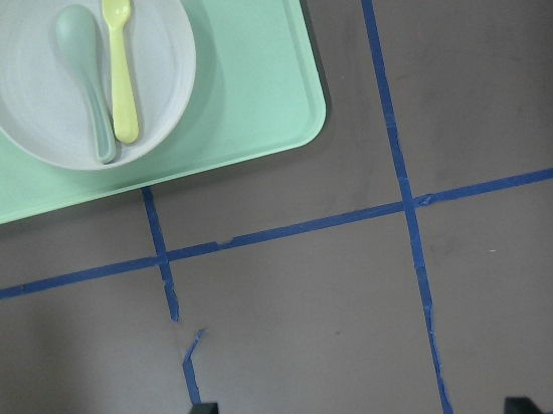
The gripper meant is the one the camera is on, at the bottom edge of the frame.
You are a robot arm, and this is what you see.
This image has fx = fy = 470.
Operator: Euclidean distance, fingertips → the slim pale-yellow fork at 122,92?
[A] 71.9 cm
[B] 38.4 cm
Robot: B
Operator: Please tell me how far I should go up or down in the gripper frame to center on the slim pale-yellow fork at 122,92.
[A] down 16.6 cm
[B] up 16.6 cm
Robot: B
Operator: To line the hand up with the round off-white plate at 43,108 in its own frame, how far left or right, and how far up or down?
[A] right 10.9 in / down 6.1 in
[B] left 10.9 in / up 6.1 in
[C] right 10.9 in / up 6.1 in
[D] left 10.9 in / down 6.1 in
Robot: B
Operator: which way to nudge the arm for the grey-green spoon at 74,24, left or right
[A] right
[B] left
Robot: B
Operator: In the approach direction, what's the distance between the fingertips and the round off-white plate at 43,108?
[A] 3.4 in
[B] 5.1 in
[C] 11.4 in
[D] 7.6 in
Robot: C
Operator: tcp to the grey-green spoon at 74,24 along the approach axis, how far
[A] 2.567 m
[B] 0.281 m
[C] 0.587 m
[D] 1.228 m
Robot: B
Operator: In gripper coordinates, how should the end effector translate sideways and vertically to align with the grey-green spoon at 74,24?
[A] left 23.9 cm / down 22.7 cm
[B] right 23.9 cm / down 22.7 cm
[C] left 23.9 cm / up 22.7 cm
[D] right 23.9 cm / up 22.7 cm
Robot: C
